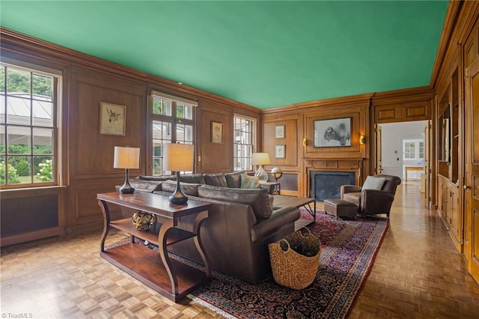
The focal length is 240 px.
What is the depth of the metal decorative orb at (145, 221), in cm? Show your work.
Edges: (131, 220), (156, 220)
Physical size ≈ 25.8 cm
Size in pixels = 156 − 131 = 25 px
Distance from the camera = focal length × physical size / size in pixels = 240 × 25.8 / 25 = 247.7 cm
